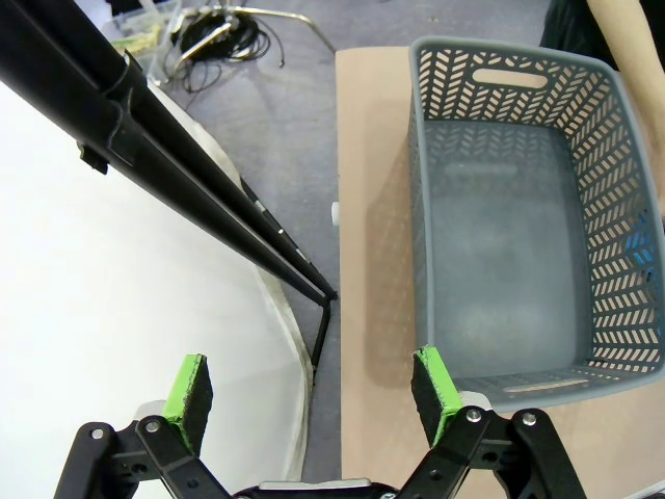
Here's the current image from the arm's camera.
How far does the camera sit from pixel column 640, row 331?
Answer: around 26.2 cm
How far does the camera sit from pixel column 87, row 204?
Answer: around 48.2 cm
How far does the camera sit from pixel column 589, row 72?
Answer: around 28.8 cm
How far does the camera sit from pixel column 538, row 312?
Answer: around 34.8 cm
